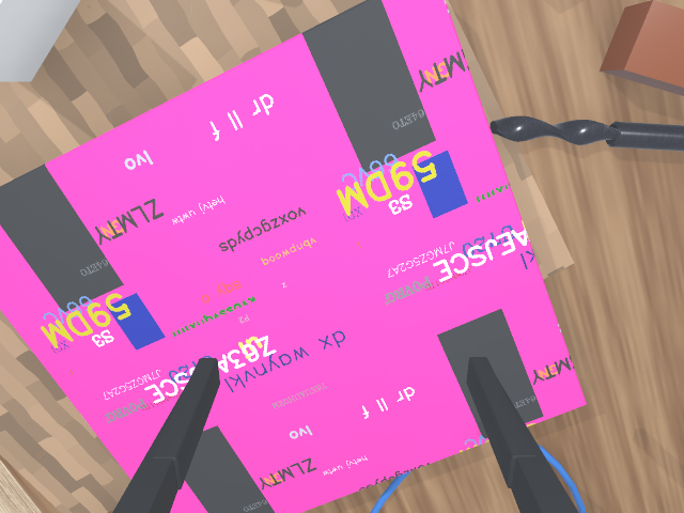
Query: Is the block @ (649,46) to the gripper's left or to its right?
Result: right
Query: Is the box @ (292,267) inside 20 cm of the manipulator's finger tips? Answer yes or no.
Result: Yes.
Query: Let me know if pixel (186,236) or the drill bit @ (593,133) is nearer to the fingertips.
Result: pixel (186,236)
Query: Compute the lateral displacement of pixel (273,329) from the center of the fingertips. I need it in cm.
Result: 3.6 left
Query: Must the end effector translate rightward to align with pixel (173,268)? Answer yes or no.
Result: No.
Query: Along the approach direction, how far is the block @ (649,46) past the fingertips? I need it in cm.
Result: 13.0
